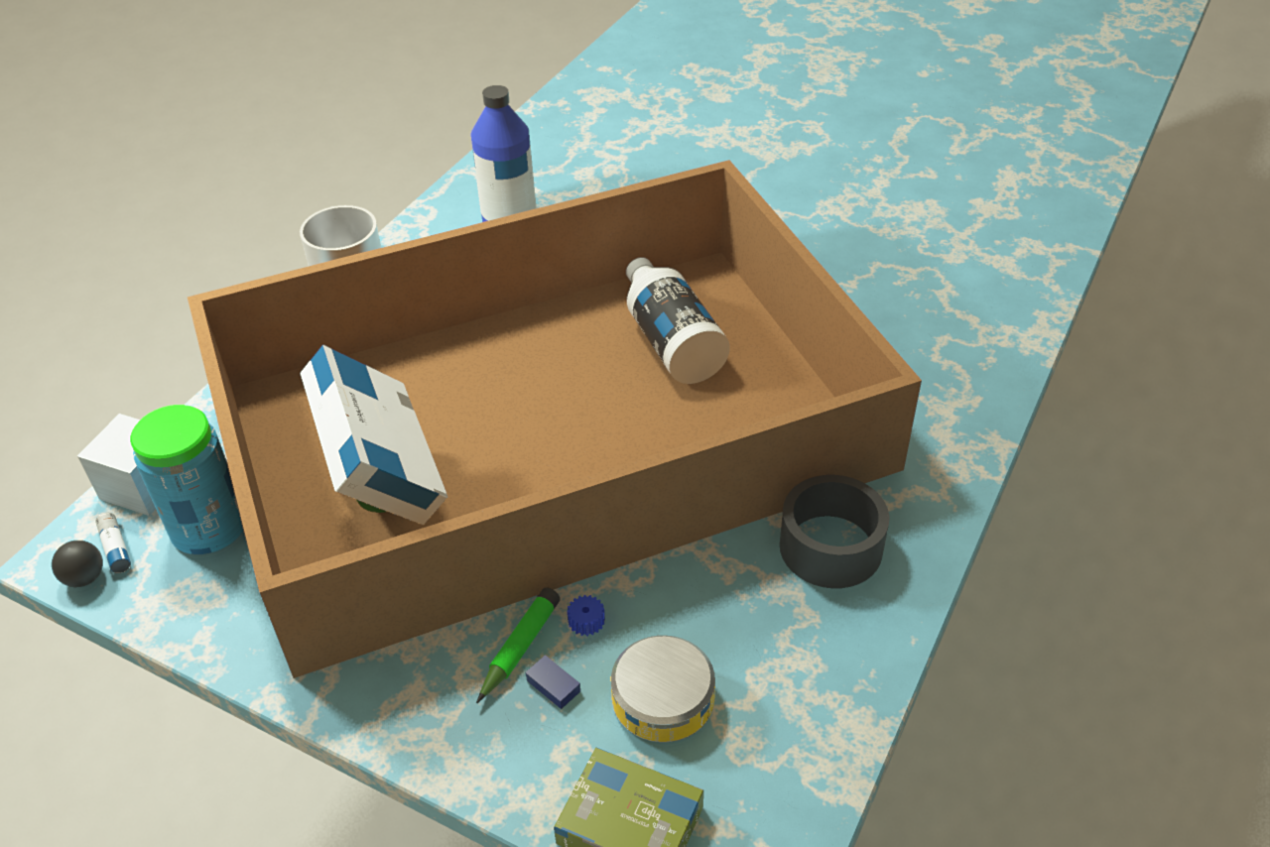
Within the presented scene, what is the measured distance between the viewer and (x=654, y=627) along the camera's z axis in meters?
1.06

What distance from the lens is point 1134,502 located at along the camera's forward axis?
2.03 m

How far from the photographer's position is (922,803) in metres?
1.65

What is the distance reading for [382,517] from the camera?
1.15m

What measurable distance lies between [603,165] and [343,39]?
6.383 ft

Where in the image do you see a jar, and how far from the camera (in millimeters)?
(188,478), 1052 millimeters

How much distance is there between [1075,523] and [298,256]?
5.342 feet

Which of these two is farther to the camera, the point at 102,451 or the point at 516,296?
the point at 516,296

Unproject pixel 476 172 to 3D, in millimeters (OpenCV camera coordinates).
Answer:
(-187, -298, 1434)

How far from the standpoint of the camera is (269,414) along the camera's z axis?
1254mm

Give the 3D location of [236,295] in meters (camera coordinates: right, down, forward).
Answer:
(-0.400, -0.129, 1.214)

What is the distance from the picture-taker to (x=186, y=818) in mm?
1656

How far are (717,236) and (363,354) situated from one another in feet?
1.41

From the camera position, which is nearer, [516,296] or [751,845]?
[751,845]

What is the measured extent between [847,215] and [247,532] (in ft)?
2.75

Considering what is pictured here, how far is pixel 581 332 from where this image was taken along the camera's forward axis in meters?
1.34

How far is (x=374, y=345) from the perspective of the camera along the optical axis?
132.4 centimetres

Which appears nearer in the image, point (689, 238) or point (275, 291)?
point (275, 291)
